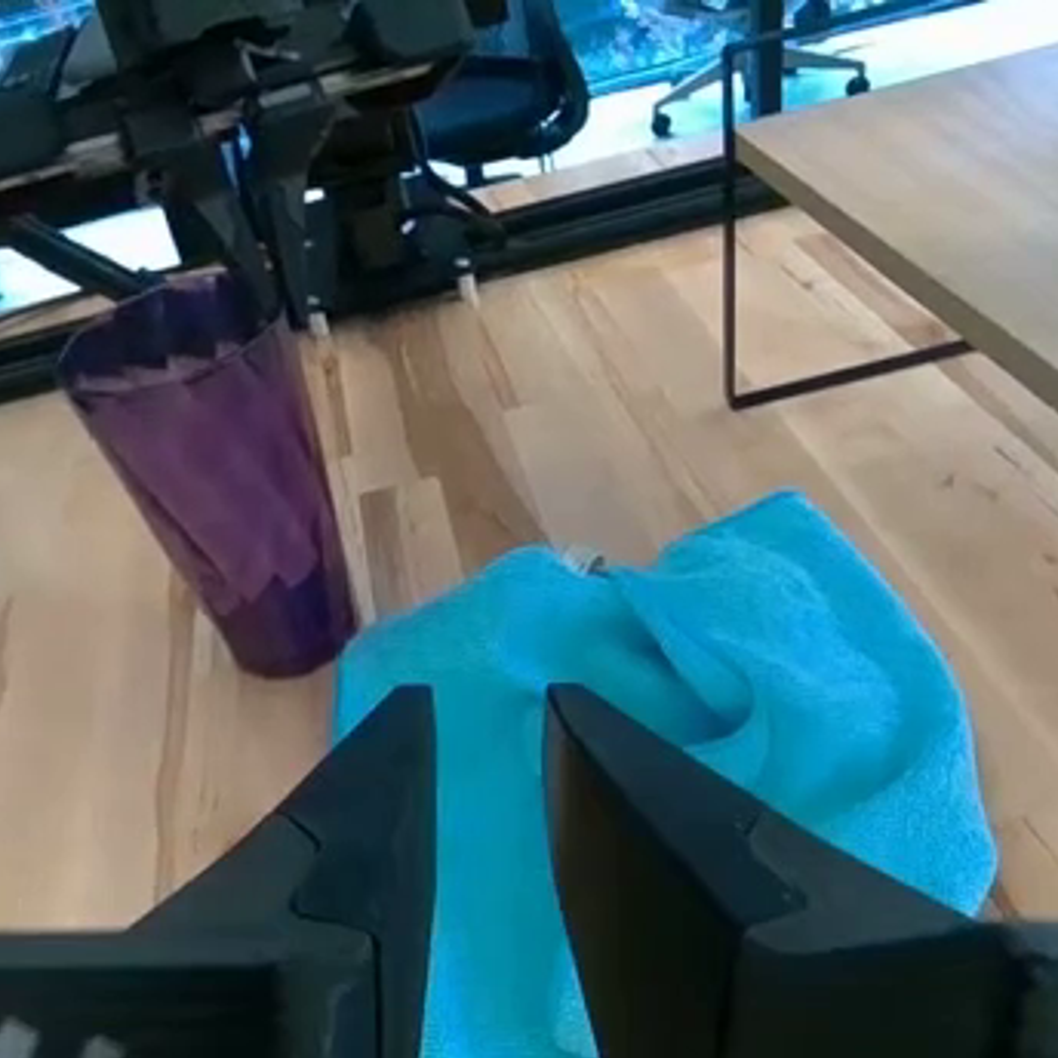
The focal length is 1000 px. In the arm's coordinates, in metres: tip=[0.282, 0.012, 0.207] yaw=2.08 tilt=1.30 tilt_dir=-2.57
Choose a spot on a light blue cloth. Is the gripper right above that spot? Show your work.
Light blue cloth: pixel (751, 644)
Going straight down, the gripper lands: below the picture
Gap right in the picture ≈ 0.073 m
Gap up in the picture ≈ 0.177 m
Picture right, in the arm's axes = (cos(yaw), sin(yaw)) = (cos(2.08), sin(2.08)) = (-0.487, 0.873)
Picture up, in the arm's axes = (-sin(yaw), cos(yaw)) = (-0.873, -0.487)
Move = gap right × picture right + gap up × picture up = 0.073 × (-0.487, 0.873) + 0.177 × (-0.873, -0.487) = (-0.190, -0.022) m
Target = tip + move = (0.282, 0.012) + (-0.190, -0.022) = (0.092, -0.010) m
Length of the move = √((-0.190)² + (-0.022)²) = 0.191 m
Lined up (within 0.02 m)? 0.191 ≥ 0.02, so no
